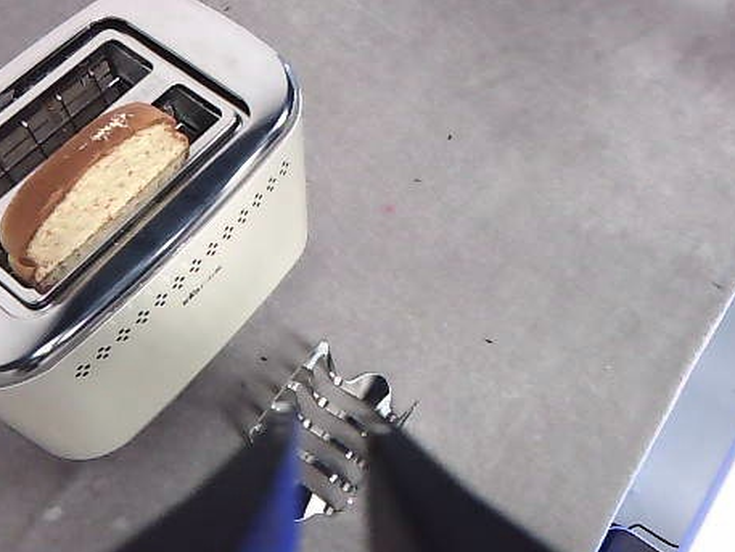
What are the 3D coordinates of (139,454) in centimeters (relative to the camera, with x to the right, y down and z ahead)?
(-15.7, 12.3, 49.5)

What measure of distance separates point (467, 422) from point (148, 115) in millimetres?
304

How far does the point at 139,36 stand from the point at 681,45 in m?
0.494

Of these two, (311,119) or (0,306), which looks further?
(311,119)

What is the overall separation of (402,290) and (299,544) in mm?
199

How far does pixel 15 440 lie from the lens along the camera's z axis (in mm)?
496

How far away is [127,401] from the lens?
43.3 centimetres

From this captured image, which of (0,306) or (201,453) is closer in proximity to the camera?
(0,306)

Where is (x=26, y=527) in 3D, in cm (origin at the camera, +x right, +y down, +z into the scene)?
(-22.4, 16.5, 47.1)

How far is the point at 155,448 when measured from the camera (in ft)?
1.631

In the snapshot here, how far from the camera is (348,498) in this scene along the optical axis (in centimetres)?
48.8

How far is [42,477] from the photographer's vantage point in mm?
486

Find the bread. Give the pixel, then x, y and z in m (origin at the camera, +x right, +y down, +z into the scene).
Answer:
(102, 189), at (-0.126, -0.041, 0.342)

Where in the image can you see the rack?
[327, 417]

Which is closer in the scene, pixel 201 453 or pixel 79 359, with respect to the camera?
pixel 79 359

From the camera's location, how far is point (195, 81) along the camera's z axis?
1.361ft

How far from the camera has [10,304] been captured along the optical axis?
345 mm

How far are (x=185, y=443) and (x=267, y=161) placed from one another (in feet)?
0.705

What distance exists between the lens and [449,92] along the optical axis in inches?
25.61
